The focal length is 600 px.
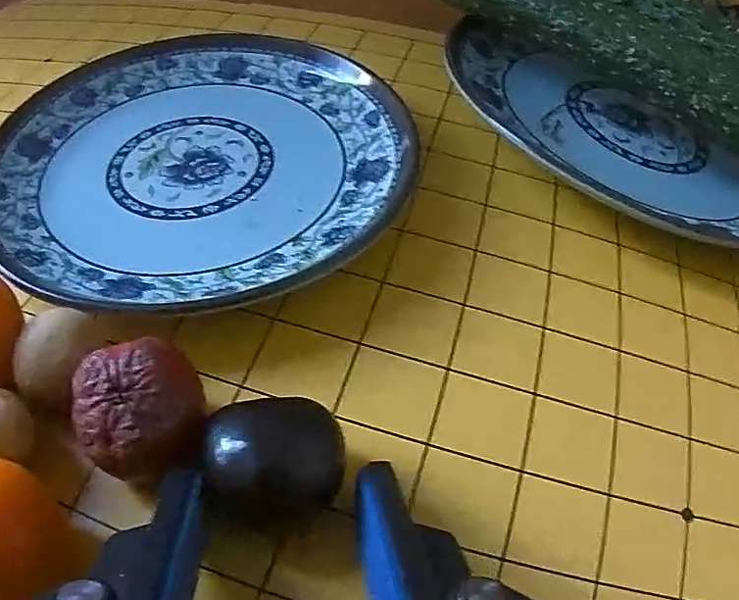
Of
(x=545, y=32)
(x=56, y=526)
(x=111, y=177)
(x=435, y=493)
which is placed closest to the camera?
(x=56, y=526)

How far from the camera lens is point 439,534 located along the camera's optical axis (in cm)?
10.0

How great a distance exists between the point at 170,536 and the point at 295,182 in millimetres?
125

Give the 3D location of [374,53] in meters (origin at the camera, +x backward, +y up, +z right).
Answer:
(-0.258, 0.112, 0.005)

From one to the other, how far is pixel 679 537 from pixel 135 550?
0.124 meters

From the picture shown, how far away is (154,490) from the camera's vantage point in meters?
0.124

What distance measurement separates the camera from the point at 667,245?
19.3cm

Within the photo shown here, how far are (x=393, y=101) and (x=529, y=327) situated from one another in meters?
0.092

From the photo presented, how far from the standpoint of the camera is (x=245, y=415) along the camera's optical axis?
11.4cm

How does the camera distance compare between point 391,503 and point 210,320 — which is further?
point 210,320

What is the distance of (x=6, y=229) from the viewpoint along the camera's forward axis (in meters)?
0.158

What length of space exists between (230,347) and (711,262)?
165 millimetres

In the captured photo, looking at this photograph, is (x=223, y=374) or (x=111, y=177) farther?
(x=111, y=177)

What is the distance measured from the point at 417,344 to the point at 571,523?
6.0cm

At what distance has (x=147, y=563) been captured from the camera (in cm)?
8.1

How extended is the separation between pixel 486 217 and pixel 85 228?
0.413 ft

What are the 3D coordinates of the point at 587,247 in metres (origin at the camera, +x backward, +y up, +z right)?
(-0.188, 0.017, 0.071)

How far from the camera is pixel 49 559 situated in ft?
0.299

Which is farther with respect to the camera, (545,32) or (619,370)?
(545,32)

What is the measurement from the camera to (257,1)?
0.299 meters

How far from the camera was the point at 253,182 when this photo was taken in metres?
0.186

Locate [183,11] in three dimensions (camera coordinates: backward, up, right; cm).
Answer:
(-28.3, 15.5, -9.4)

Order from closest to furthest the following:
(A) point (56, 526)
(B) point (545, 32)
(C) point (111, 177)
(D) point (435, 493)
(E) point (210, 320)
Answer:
(A) point (56, 526) → (D) point (435, 493) → (E) point (210, 320) → (C) point (111, 177) → (B) point (545, 32)
